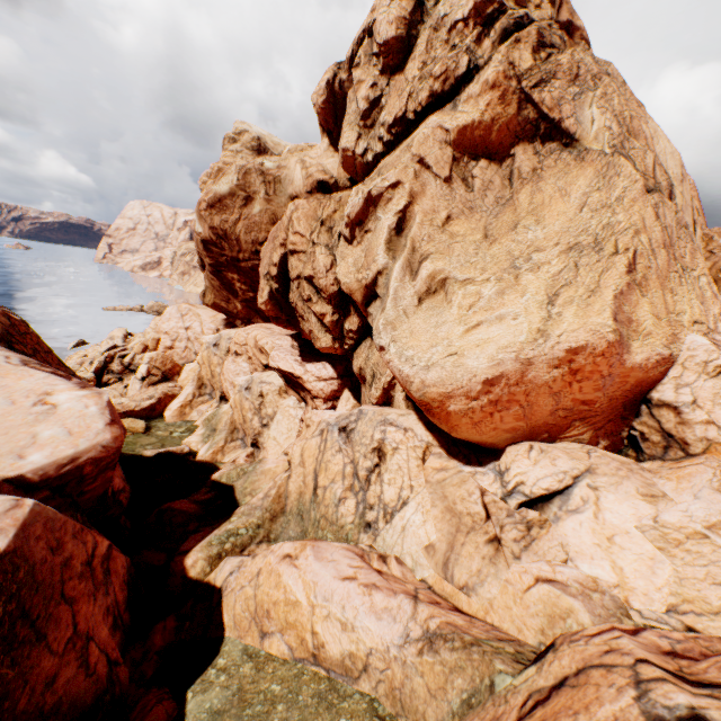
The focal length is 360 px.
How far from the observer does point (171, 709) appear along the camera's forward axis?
9.81 m

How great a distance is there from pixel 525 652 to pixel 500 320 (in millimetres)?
9825

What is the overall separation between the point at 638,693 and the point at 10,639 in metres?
11.5

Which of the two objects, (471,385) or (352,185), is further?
(352,185)

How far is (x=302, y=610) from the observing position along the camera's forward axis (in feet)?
35.7

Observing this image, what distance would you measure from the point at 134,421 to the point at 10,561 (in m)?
29.7

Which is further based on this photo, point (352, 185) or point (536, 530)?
point (352, 185)

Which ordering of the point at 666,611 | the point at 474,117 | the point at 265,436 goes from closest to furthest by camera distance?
1. the point at 666,611
2. the point at 474,117
3. the point at 265,436

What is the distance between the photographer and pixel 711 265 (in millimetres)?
19984

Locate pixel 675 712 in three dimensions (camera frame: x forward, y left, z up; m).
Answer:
(4.15, -3.63, -4.06)

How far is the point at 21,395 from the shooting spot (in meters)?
12.9

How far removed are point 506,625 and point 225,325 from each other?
40.0m

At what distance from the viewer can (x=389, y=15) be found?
17.2 metres

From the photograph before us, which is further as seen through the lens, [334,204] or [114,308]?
[114,308]

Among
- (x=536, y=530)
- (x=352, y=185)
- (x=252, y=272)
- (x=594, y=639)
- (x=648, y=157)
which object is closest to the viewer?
(x=594, y=639)

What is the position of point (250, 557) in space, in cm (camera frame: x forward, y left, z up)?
(1360, 414, -742)

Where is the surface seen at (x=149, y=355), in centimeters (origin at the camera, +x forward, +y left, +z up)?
(3928, 2302, 55)

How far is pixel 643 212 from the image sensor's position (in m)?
15.4

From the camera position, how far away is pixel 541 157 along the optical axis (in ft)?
57.9

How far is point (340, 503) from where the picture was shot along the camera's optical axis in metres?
14.9

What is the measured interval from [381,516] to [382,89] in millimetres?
20772

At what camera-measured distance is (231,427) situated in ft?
100

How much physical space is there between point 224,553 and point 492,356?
44.8 feet
